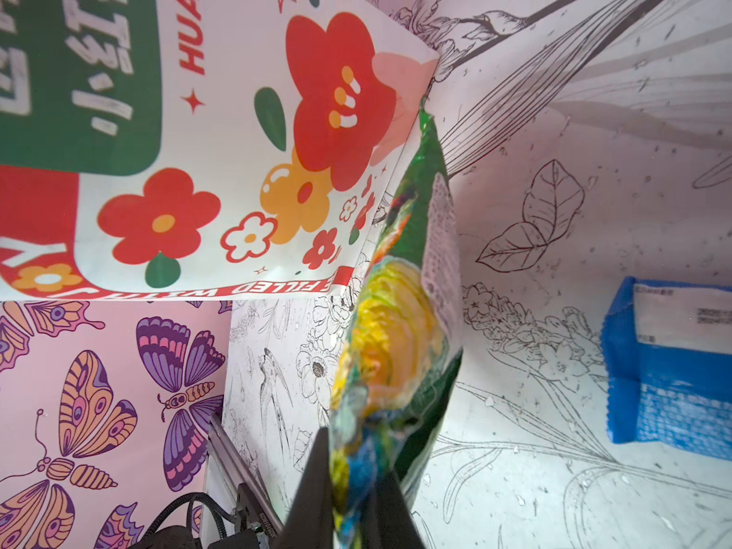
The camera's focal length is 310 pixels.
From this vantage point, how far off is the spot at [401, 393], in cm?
7.7 cm
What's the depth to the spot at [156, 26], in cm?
10.0 cm
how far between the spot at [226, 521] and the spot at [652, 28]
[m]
0.682 m
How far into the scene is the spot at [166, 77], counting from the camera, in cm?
10.7 cm
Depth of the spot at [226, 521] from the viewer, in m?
0.488 m
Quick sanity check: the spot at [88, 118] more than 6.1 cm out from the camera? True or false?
true
